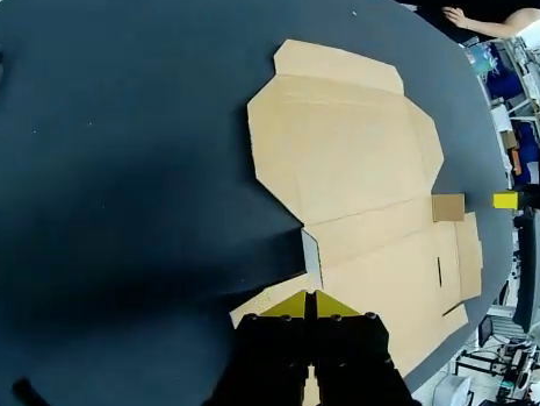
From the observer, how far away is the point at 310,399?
17.4 cm

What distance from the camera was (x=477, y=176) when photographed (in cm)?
33.6

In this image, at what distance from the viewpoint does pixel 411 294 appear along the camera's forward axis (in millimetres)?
234

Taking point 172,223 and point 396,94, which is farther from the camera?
point 396,94

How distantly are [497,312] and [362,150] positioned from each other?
5.114ft

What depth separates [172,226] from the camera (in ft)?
0.53

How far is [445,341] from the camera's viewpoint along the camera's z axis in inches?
10.21

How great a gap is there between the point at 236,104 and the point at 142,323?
182mm

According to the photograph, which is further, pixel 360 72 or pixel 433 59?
pixel 433 59

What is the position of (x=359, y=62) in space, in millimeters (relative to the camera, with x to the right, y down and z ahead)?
(96, -162, 234)

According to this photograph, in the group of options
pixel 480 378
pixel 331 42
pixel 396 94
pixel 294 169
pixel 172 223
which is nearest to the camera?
pixel 172 223

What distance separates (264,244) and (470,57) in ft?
12.35

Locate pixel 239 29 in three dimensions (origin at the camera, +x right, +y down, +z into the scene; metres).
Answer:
(-0.037, -0.166, 0.195)

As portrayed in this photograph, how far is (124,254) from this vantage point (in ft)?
0.48

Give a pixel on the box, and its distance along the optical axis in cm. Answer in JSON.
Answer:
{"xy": [346, 149], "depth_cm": 21.8}

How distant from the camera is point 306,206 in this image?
19.5 centimetres

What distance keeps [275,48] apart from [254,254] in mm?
190

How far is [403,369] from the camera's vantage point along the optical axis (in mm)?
210
